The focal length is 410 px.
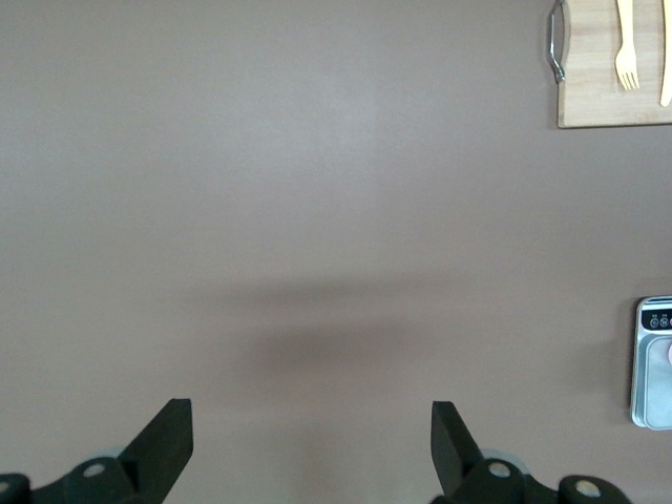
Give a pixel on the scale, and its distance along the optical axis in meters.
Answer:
(653, 362), 0.586 meters

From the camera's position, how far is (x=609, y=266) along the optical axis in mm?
591

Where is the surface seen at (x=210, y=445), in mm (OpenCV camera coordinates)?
(-199, 292, 625)

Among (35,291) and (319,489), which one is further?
(319,489)

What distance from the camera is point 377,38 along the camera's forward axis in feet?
1.747

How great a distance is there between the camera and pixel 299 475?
637mm

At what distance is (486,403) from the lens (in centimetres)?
62.2

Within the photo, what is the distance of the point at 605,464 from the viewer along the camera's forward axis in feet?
2.117

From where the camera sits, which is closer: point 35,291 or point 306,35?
point 306,35

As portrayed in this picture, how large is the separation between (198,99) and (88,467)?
526 millimetres

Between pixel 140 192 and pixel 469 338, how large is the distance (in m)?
0.516

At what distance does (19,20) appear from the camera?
0.520m

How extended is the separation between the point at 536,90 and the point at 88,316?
0.705 metres

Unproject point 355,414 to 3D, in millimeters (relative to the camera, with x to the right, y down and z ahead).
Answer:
(25, 241, 620)

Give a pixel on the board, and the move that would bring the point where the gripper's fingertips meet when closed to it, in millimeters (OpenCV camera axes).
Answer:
(587,95), offset (350, -283, 387)

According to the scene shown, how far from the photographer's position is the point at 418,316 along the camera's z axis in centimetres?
59.6

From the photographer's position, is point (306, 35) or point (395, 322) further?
point (395, 322)

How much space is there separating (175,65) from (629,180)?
2.112 ft

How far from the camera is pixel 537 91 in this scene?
54.8 centimetres
